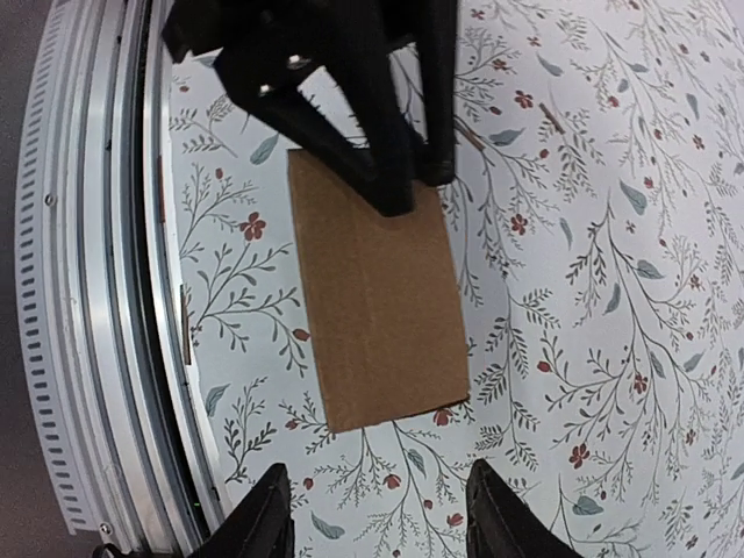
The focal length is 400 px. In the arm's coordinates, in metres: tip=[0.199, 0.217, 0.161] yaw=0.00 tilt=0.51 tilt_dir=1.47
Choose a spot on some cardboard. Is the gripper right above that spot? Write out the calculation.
Cardboard: pixel (378, 273)
Where the gripper would land: (371, 430)
Offset right in the picture ≈ 0.005 m
Offset up in the picture ≈ 0.058 m
Picture right, in the arm's axes = (cos(yaw), sin(yaw)) = (cos(0.00), sin(0.00)) = (1.000, 0.000)
Picture up, in the arm's axes = (-sin(yaw), cos(yaw)) = (0.000, 1.000)
Move = offset right × picture right + offset up × picture up = 0.005 × (1.000, 0.000) + 0.058 × (0.000, 1.000) = (0.005, 0.058) m
Target = tip + move = (0.199, 0.217) + (0.005, 0.058) = (0.204, 0.275) m
Length of the move = √(0.005² + 0.058²) = 0.058 m
Lined up (within 0.02 m)? 0.058 ≥ 0.02, so no
